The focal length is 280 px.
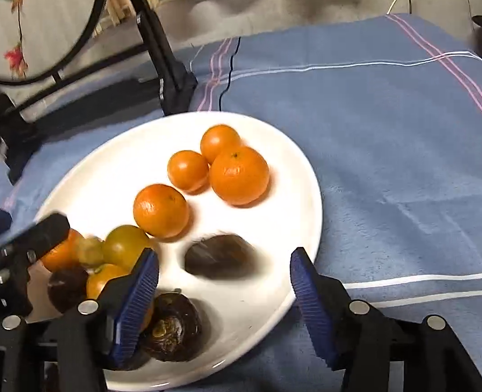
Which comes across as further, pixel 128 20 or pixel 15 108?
pixel 128 20

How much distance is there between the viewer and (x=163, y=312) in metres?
0.141

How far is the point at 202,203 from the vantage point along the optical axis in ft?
0.745

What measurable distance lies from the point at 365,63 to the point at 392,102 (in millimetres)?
102

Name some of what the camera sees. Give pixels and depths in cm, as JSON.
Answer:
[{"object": "small yellow-green fruit", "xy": [90, 251], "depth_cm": 18.2}, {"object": "white plate", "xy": [295, 164], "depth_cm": 20.1}, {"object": "blurred dark brown fruit", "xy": [219, 255], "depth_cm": 15.5}]

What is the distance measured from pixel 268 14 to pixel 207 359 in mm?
1006

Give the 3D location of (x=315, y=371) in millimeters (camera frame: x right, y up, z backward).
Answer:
(42, -97, -128)

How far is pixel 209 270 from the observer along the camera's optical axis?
15.8 cm

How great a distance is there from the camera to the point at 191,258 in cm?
16.1

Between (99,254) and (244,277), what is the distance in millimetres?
107

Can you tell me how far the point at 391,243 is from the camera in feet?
0.537

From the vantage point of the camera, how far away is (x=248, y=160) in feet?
0.649

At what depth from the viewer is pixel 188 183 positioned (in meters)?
0.222

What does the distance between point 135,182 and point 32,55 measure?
0.892 feet

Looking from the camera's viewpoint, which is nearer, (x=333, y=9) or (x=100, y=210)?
(x=100, y=210)

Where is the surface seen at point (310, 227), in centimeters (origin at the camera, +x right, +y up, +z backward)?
(4.1, -1.8, -16.2)

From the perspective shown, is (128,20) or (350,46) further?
(128,20)

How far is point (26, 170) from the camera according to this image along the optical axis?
0.383m
